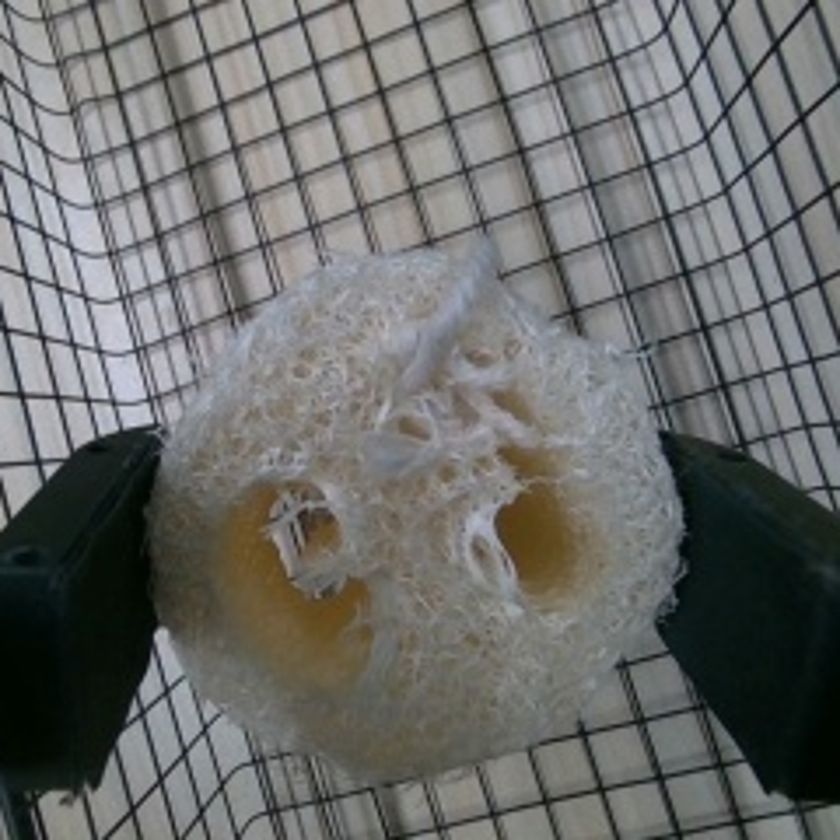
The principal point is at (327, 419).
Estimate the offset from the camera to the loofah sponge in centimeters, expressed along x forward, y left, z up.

[7.2, -0.8, -0.9]

